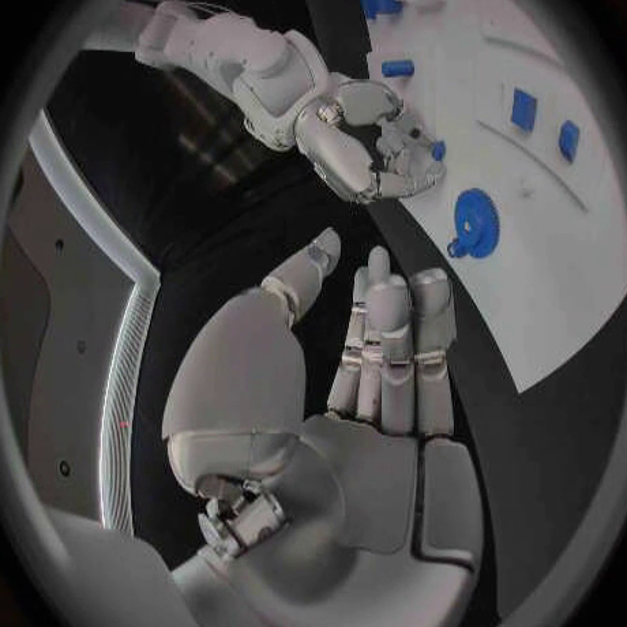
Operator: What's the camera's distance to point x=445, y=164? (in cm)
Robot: 16.3 centimeters
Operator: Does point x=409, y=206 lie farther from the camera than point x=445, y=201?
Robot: Yes
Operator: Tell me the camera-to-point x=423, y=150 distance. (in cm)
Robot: 17.1 centimeters
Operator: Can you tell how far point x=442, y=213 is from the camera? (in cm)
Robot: 20.7 centimeters
